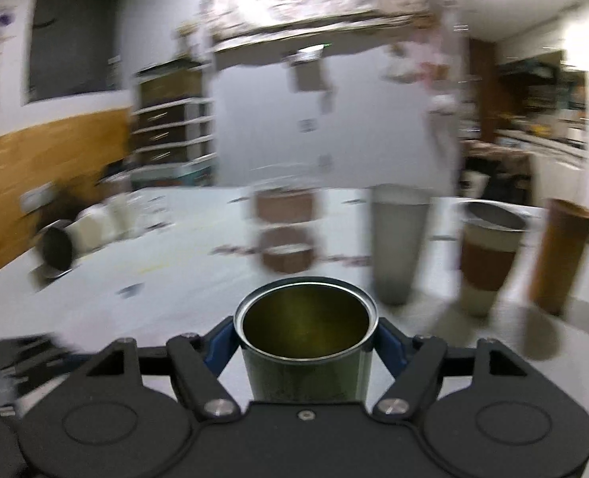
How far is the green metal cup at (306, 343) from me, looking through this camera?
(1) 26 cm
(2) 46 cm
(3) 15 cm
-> (3)
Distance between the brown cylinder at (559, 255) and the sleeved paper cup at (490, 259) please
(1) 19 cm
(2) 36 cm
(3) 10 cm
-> (3)
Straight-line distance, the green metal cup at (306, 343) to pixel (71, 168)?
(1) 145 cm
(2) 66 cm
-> (1)
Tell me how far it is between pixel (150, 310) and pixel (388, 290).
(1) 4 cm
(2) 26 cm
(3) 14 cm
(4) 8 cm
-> (2)
